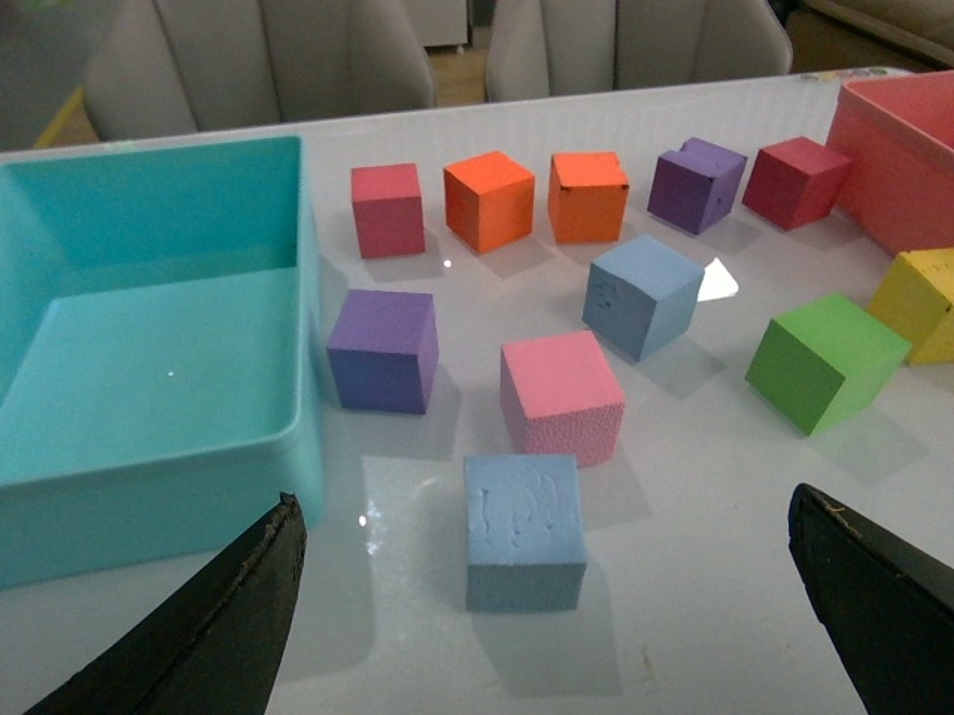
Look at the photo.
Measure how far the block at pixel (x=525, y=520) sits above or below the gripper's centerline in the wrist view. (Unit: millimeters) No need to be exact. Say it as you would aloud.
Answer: down one hundred forty millimetres
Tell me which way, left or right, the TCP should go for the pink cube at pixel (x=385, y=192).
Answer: left
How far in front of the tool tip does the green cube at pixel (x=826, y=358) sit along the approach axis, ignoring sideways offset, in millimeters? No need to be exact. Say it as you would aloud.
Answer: two hundred thirty-eight millimetres
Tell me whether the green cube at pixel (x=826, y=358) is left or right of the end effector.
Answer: right
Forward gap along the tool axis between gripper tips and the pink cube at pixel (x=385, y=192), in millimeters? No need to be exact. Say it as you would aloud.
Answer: four hundred thirty-two millimetres
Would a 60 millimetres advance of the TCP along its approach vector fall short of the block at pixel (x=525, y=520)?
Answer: yes
